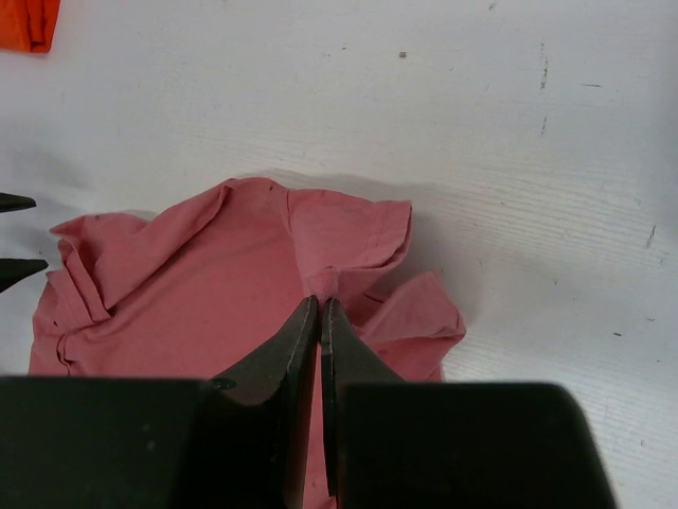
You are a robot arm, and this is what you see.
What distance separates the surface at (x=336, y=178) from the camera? 0.37 metres
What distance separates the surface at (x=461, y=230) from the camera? 0.33 metres
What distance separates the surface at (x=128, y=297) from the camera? 0.47 metres
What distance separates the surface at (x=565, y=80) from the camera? 0.29 metres
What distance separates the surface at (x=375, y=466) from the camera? 0.03 metres
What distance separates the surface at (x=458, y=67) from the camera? 0.32 metres
